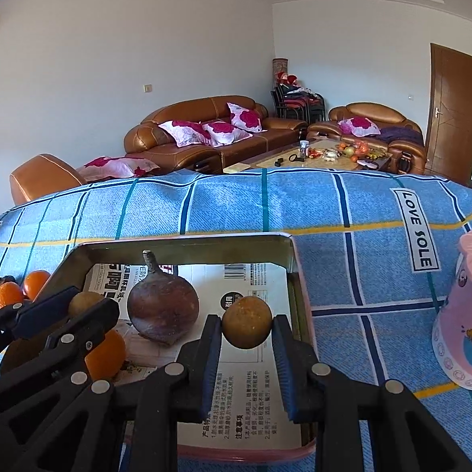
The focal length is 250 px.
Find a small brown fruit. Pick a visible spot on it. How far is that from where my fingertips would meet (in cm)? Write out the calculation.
Where the fingertips would meet: at (246, 326), depth: about 12.9 cm
Small brown fruit: at (246, 323), depth: about 11.2 cm
Forward = object depth - fingertip depth = 11.2 - 12.9 = -1.7 cm
Right of the fingertips: about 0.0 cm
Down from the fingertips: about -0.6 cm
Distance = sqrt(forward^2 + right^2 + down^2) = sqrt((-1.7)^2 + 0.0^2 + (-0.6)^2) = 1.8 cm
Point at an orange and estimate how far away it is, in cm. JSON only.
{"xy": [104, 361], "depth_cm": 12.9}
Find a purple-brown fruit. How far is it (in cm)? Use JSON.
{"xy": [162, 303], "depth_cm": 14.5}
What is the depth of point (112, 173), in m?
1.19
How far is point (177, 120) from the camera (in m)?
2.03
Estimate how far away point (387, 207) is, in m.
0.21
